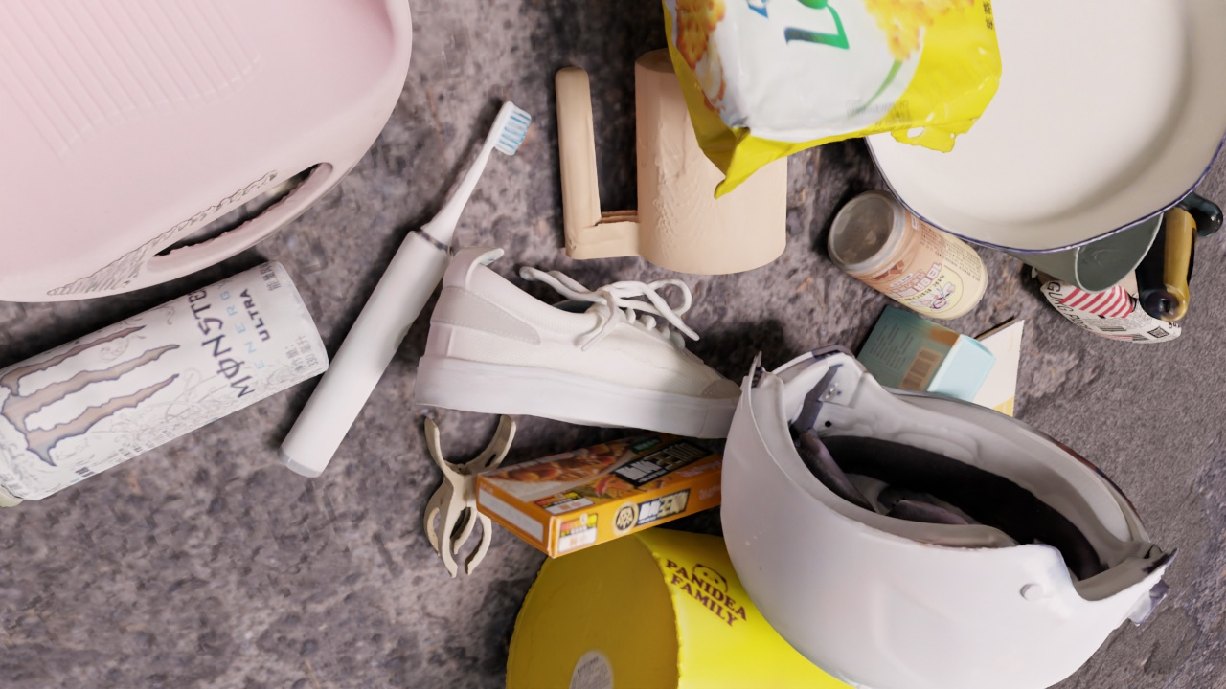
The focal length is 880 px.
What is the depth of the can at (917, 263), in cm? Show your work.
Endpoints: (837, 213), (978, 303)
Actual span ≈ 11.5 cm
Apparent span = √((978 - 837)² + (303 - 213)²) = 167 px
Distance from the camera = focal length × actual span / apparent span = 880 × 11.5 / 167 = 60.6 cm
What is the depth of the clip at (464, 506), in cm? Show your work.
Endpoints: (509, 416), (452, 577)
Actual span ≈ 10.3 cm
Apparent span = √((509 - 452)² + (577 - 416)²) = 171 px
Distance from the camera = focal length × actual span / apparent span = 880 × 10.3 / 171 = 53.0 cm
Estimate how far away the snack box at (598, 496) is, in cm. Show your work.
Endpoints: (481, 513), (721, 455)
Actual span ≈ 15.0 cm
Apparent span = √((721 - 481)² + (513 - 455)²) = 247 px
Distance from the camera = focal length × actual span / apparent span = 880 × 15.0 / 247 = 53.4 cm
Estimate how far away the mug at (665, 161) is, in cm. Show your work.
Endpoints: (560, 161), (787, 161)
Actual span ≈ 12.2 cm
Apparent span = 787 - 560 = 227 px
Distance from the camera = focal length × actual span / apparent span = 880 × 12.2 / 227 = 47.3 cm
